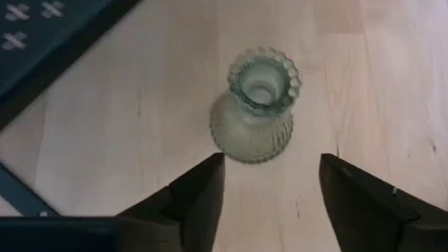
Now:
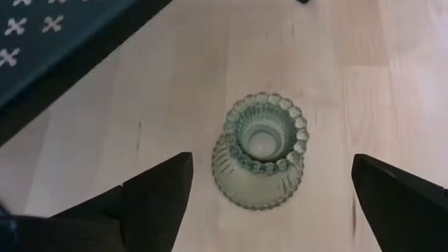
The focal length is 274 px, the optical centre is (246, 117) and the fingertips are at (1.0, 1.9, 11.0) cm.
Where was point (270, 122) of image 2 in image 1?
[265, 77]
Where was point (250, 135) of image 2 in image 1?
[251, 85]
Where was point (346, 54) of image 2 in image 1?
[326, 22]
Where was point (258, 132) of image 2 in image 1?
[255, 88]
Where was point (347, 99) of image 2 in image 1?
[328, 63]
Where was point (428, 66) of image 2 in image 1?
[398, 32]
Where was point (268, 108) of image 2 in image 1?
[265, 61]
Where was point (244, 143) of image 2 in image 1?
[246, 92]
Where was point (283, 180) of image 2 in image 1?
[277, 134]
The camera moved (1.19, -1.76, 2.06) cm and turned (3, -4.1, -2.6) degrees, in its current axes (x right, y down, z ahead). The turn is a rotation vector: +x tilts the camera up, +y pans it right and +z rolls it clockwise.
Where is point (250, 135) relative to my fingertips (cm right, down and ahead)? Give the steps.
Match in image 1: (251, 85)
Lens distortion: small
Without the rotation = (251, 85) rotated by (-3, 4.1, 2.6) degrees = (272, 100)
Shift in y = 100 - 135 = -35 px
Pixels from centre = 100 - 117 = -17 px
Depth = (focal length * move down - pixels from centre * move ahead) / shift = (274 * (-1.76) - (-17) * 2.06) / (-35) = (-482.24 - (-35.02)) / (-35) = -447.22 / (-35) = 12.8 cm
Right of the camera = (x - centre x) * depth / focal length = (250 - 246) * 12.8 / 274 = 0.2 cm
Down from the camera = (y - centre y) * depth / focal length = (135 - 117) * 12.8 / 274 = 0.8 cm
Offset = (right, down, depth) - fingertips = (0.2, 0.8, 12.8) - (1.0, 1.9, 11.0) = (-0.8, -1.1, 1.8) cm
Between the fingers? no
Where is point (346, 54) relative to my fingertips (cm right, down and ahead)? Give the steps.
Match in image 1: (326, 22)
Lens distortion: small
Without the rotation = (326, 22) rotated by (-3, 4.1, 2.6) degrees = (350, 40)
Shift in y = 40 - 54 = -14 px
Pixels from centre = 40 - 117 = -77 px
Depth = (focal length * move down - pixels from centre * move ahead) / shift = (274 * (-1.76) - (-77) * 2.06) / (-14) = (-482.24 - (-158.62)) / (-14) = -323.62 / (-14) = 23.1 cm
Right of the camera = (x - centre x) * depth / focal length = (346 - 246) * 23.1 / 274 = 8.4 cm
Down from the camera = (y - centre y) * depth / focal length = (54 - 117) * 23.1 / 274 = -5.3 cm
Offset = (right, down, depth) - fingertips = (8.4, -5.3, 23.1) - (1.0, 1.9, 11.0) = (7.4, -7.2, 12.1) cm
Between the fingers? no
